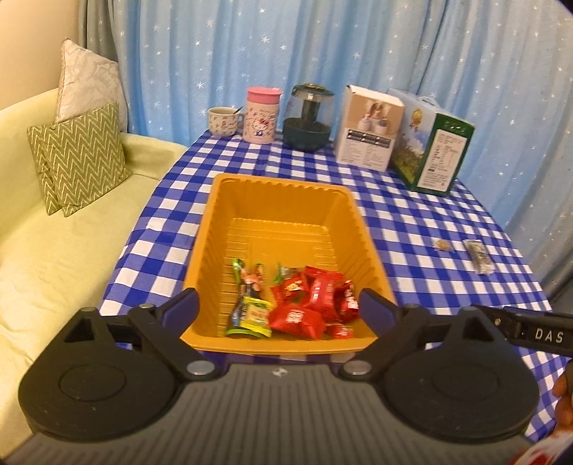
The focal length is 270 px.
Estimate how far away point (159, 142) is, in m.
1.02
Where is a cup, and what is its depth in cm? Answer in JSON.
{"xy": [223, 121], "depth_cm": 63.9}
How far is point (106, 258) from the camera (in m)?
0.72
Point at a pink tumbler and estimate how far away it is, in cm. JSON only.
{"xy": [260, 114], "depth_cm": 62.3}
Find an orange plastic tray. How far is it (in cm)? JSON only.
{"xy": [279, 200], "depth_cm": 41.2}
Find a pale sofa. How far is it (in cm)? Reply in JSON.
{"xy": [54, 258], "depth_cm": 65.6}
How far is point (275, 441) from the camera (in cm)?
3.8
